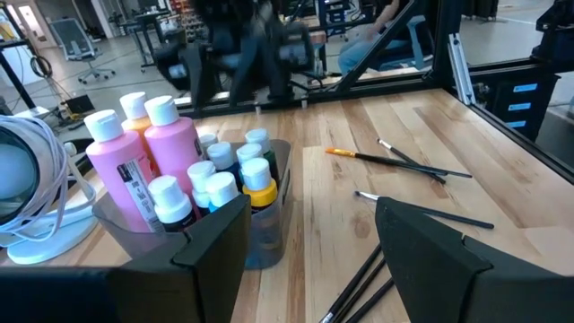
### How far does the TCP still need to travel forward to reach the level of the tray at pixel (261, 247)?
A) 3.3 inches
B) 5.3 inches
B

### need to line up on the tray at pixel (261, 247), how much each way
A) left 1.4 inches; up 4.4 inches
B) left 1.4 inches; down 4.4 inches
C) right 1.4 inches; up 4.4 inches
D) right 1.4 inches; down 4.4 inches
B

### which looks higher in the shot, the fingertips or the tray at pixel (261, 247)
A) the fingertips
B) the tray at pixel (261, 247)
A

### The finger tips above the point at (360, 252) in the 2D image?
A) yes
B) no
A

